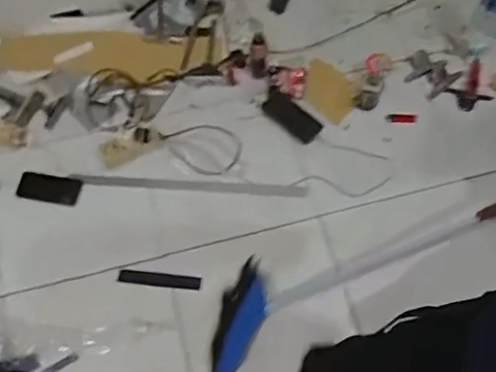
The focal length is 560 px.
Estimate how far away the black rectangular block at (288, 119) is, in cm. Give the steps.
Opposite edges: (266, 96), (316, 137)
True span ≈ 18.0 cm
Apparent span = √((316 − 266)² + (137 − 96)²) = 65 px
Depth = focal length × true span / apparent span = 560 × 18.0 / 65 = 155.1 cm
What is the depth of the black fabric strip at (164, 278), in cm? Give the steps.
Opposite edges: (117, 275), (201, 285)
True span ≈ 20.8 cm
Apparent span = √((201 − 117)² + (285 − 275)²) = 85 px
Depth = focal length × true span / apparent span = 560 × 20.8 / 85 = 137.0 cm
